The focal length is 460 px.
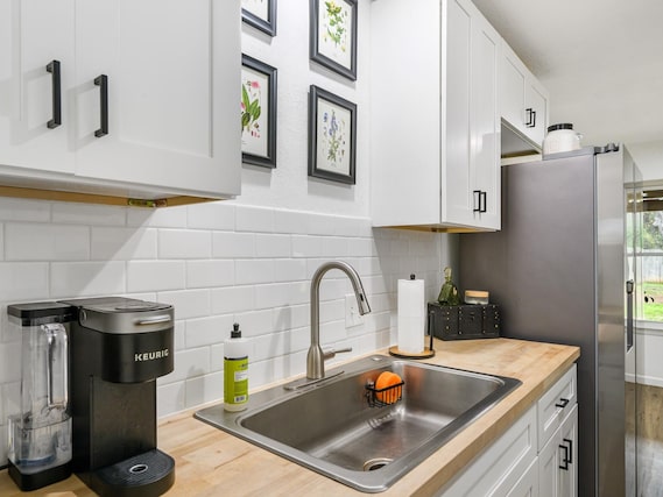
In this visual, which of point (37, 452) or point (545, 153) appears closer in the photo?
point (37, 452)

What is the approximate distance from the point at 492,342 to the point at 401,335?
0.61 metres

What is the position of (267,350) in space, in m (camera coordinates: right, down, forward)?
(-0.21, 0.33, 1.46)

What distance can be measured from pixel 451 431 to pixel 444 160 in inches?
40.9

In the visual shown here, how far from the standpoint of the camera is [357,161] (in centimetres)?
189

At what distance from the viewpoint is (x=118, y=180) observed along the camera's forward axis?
77 cm

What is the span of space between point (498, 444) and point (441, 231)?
4.12ft

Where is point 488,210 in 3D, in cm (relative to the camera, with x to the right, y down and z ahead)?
(73, -18, 214)

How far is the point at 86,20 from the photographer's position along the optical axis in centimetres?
72

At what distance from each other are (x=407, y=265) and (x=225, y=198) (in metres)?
1.36

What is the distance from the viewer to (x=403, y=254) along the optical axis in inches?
84.9

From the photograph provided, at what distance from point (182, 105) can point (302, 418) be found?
3.11 ft

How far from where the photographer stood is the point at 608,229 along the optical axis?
2156 mm

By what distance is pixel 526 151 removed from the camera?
298 cm

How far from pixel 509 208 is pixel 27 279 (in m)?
2.14

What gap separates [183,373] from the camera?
4.00 ft

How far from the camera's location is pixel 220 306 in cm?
132

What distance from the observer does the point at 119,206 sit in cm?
109

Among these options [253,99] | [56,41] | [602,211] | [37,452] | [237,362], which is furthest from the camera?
[602,211]

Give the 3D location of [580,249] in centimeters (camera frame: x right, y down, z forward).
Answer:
(118, 1, 217)

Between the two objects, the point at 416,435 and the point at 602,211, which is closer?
the point at 416,435

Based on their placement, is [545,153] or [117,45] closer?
[117,45]

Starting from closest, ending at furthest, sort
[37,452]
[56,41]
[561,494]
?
1. [56,41]
2. [37,452]
3. [561,494]
